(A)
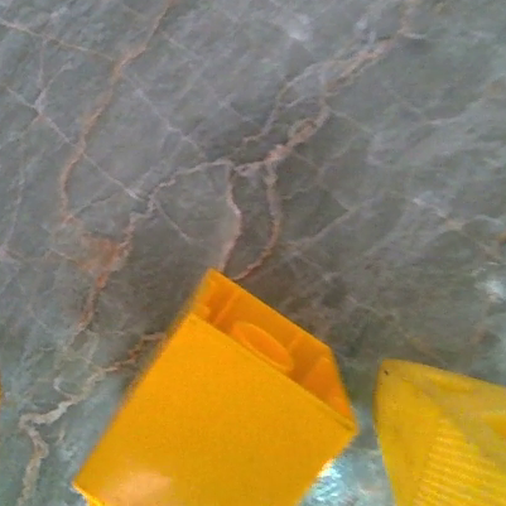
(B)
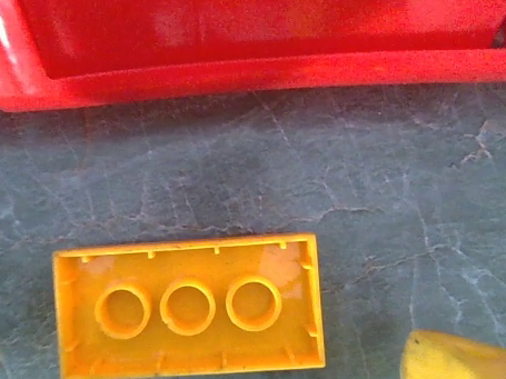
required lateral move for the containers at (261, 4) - right
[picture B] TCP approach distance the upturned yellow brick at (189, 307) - 18 millimetres
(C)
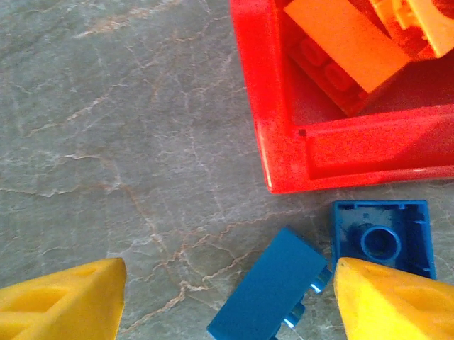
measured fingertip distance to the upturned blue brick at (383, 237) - 59 millimetres
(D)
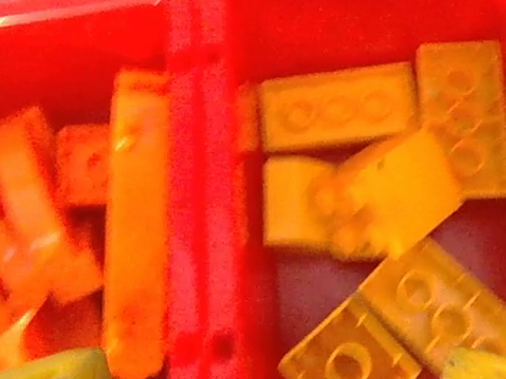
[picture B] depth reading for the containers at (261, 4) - 79 millimetres
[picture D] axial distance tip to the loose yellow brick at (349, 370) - 64 millimetres
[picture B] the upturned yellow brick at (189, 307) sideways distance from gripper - 3 millimetres left
